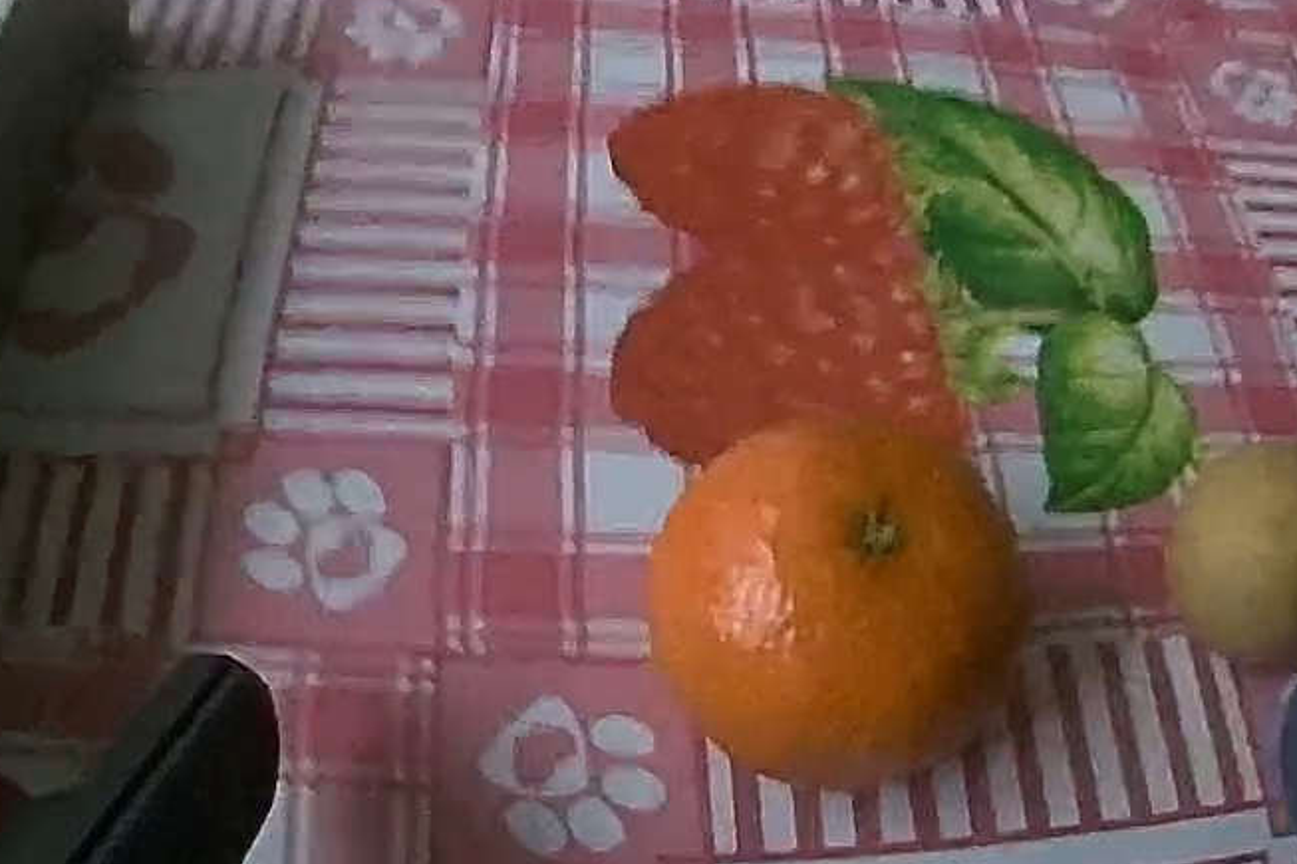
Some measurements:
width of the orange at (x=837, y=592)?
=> roughly 1.5 in
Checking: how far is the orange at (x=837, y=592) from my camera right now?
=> roughly 4.4 in
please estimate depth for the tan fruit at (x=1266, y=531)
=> roughly 5.3 in
